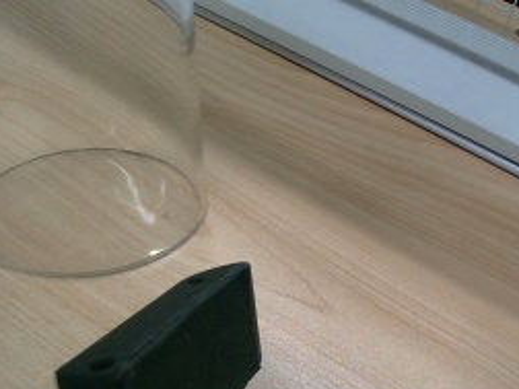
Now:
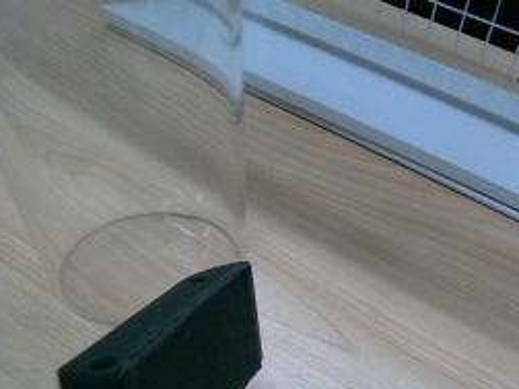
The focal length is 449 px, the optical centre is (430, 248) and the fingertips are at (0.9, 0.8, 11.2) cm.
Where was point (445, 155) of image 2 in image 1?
[438, 100]
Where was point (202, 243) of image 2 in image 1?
[155, 185]
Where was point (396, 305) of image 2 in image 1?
[379, 261]
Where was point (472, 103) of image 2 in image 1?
[468, 48]
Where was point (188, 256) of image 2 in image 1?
[138, 199]
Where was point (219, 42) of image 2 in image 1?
out of view
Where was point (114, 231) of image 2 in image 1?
[45, 166]
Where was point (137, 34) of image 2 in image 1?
out of view
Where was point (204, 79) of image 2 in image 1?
out of view
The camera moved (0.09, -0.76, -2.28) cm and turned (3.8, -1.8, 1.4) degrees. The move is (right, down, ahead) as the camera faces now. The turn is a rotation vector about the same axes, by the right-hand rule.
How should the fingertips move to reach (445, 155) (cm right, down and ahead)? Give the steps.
In image 1: (438, 100)
Lens distortion: small
Corrected for the turn = (438, 100) rotated by (-3.8, 1.8, -1.4) degrees = (449, 132)
Parallax in y = 132 - 155 = -23 px
Pixels from centre = 132 - 248 = -116 px
Depth = (focal length · move down - pixels from centre · move ahead) / parallax = (449 · (-0.76) - (-116) · (-2.28)) / (-23) = (-341.24 - 264.48) / (-23) = -605.72 / (-23) = 26.3 cm
Right of the camera = (x - centre x) · depth / focal length = (445 - 430) · 26.3 / 449 = 0.9 cm
Down from the camera = (y - centre y) · depth / focal length = (155 - 248) · 26.3 / 449 = -5.4 cm
From the fingertips = (right, down, depth) - fingertips = (0.9, -5.4, 26.3) - (0.9, 0.8, 11.2) = (0.0, -6.2, 15.1) cm
Would closing now pinch that exact spot? no
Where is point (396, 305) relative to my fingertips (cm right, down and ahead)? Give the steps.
In image 1: (379, 261)
Lens distortion: small
Corrected for the turn = (379, 261) rotated by (-3.8, 1.8, -1.4) degrees = (394, 292)
Parallax in y = 292 - 305 = -13 px
Pixels from centre = 292 - 248 = 44 px
Depth = (focal length · move down - pixels from centre · move ahead) / parallax = (449 · (-0.76) - 44 · (-2.28)) / (-13) = (-341.24 - (-100.32)) / (-13) = -240.92 / (-13) = 18.5 cm
Right of the camera = (x - centre x) · depth / focal length = (396 - 430) · 18.5 / 449 = -1.4 cm
Down from the camera = (y - centre y) · depth / focal length = (305 - 248) · 18.5 / 449 = 2.3 cm
From the fingertips = (right, down, depth) - fingertips = (-1.4, 2.3, 18.5) - (0.9, 0.8, 11.2) = (-2.3, 1.5, 7.3) cm
Would closing now pinch that exact spot? no
